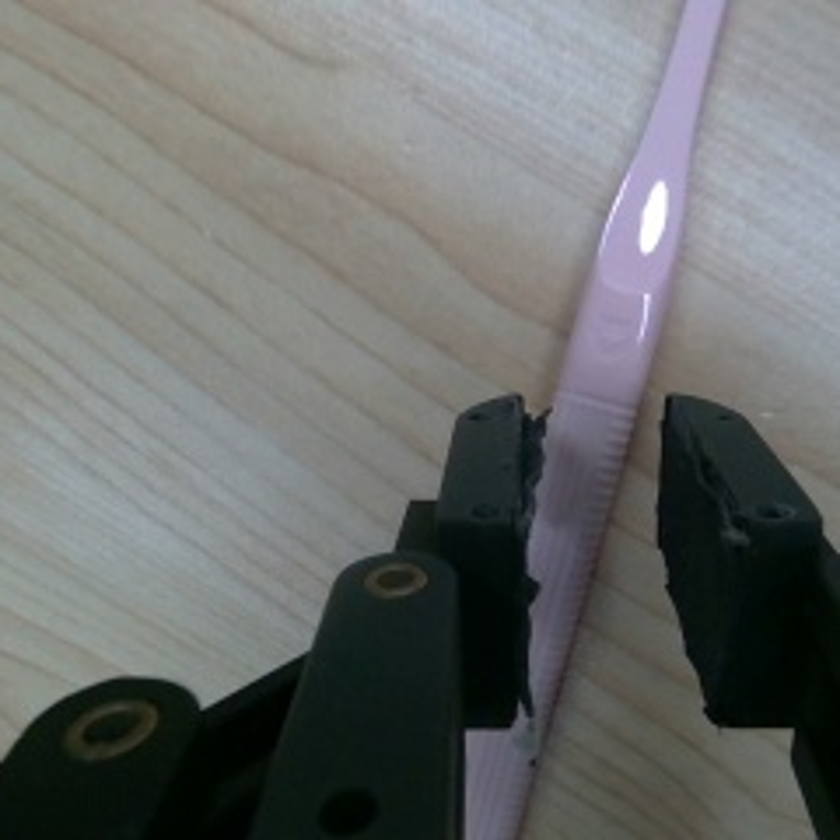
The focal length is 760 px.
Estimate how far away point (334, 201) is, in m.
0.123
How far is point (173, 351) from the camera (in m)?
0.131
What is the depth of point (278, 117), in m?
0.123
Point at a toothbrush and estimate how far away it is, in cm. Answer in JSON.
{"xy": [624, 302], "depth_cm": 11.7}
